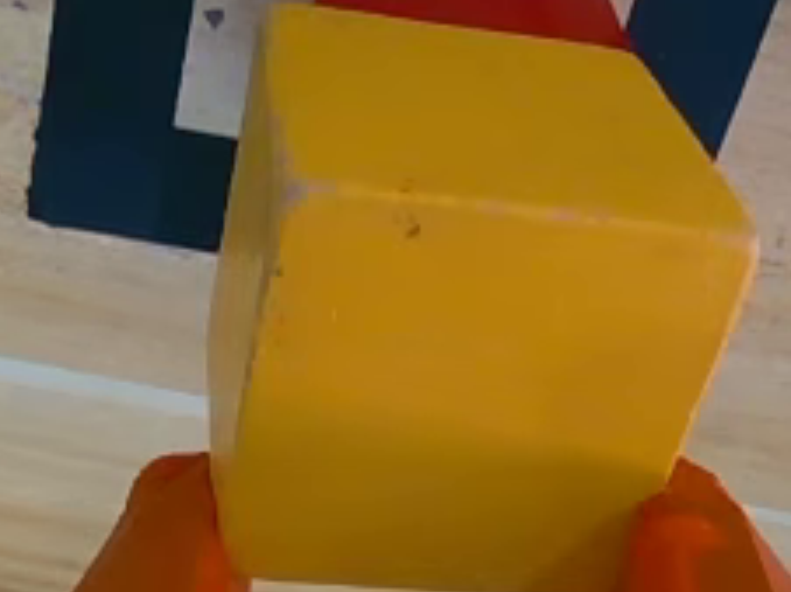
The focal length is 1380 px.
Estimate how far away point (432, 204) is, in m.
0.10
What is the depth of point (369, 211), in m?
0.10
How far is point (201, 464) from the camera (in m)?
0.13
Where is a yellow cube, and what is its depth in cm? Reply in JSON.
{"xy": [484, 267], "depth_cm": 10.5}
